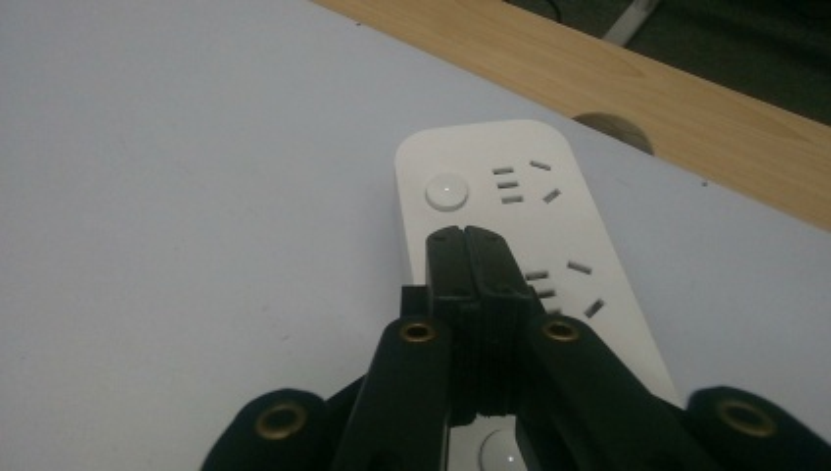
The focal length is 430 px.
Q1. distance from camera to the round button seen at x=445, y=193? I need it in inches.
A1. 5.8 in.

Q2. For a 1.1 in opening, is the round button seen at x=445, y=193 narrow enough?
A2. Yep.

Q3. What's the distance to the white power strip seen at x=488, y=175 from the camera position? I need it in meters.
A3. 0.153 m.

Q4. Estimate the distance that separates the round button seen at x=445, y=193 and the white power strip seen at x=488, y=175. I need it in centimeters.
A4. 1.8 cm.

